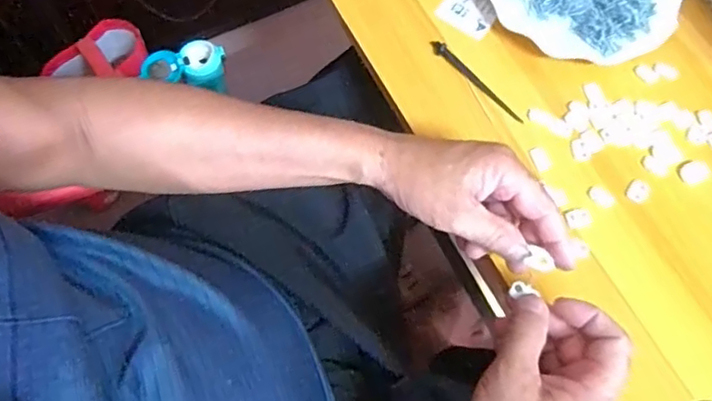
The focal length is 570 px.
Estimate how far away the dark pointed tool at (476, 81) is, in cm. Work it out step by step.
Opposite edges: (430, 43), (523, 120)
Real size across the line of sight ≈ 10.6 cm
Size in pixels = √((523 - 430)² + (120 - 43)²) = 121 px
Depth = focal length × real size / size in pixels = 570 × 10.6 / 121 = 49.9 cm
